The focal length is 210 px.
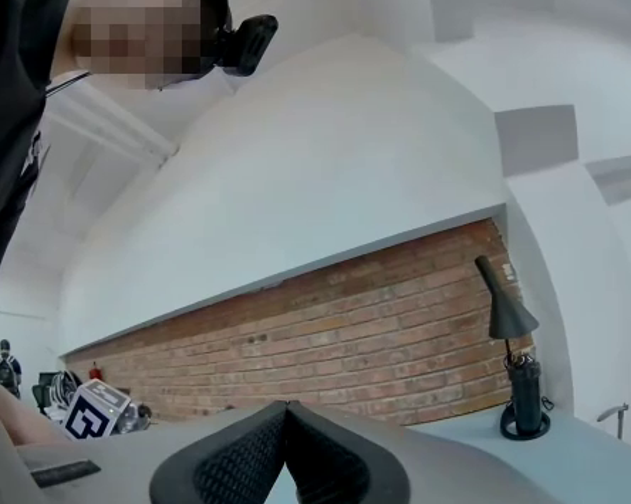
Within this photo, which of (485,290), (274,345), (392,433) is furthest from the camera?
(274,345)

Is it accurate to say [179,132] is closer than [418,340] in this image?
No

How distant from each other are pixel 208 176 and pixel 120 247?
1.050 metres

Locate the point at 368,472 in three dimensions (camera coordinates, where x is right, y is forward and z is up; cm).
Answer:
(1.9, 4.5, -6.6)

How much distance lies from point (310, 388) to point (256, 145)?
120.5 cm

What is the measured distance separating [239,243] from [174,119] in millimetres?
1460

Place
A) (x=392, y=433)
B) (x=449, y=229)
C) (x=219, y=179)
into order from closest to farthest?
(x=392, y=433)
(x=449, y=229)
(x=219, y=179)

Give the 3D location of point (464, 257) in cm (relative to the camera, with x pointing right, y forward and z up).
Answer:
(54.8, 72.9, -0.5)

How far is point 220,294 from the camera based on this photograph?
34.51 inches

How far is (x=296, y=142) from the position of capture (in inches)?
39.34

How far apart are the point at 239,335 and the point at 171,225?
0.809 m

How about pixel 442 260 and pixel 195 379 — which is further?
pixel 195 379

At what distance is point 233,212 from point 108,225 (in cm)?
176.8

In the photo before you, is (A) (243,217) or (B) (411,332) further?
(A) (243,217)

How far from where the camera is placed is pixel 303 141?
3.235 ft

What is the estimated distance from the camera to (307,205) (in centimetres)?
85.8

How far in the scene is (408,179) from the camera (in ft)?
2.474

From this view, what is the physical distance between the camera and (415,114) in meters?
0.836

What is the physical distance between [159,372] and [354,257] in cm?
137.8

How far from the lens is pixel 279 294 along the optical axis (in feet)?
3.027

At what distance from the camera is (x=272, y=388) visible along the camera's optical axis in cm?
78.6

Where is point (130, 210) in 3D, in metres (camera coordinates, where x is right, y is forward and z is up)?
(-1.553, 1.462, 0.418)

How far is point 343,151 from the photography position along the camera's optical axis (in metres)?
0.887
